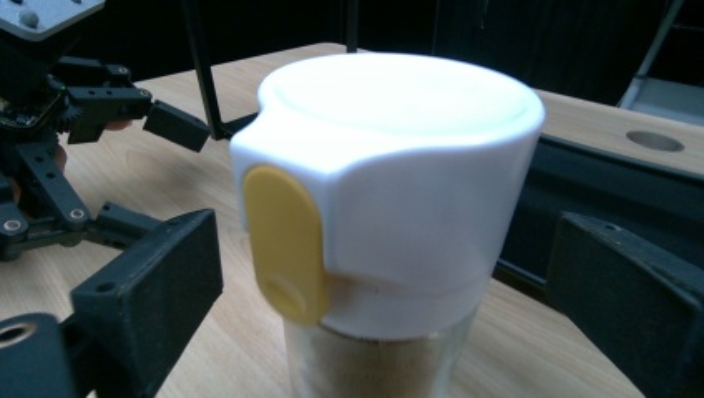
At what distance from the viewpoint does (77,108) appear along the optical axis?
0.816 ft
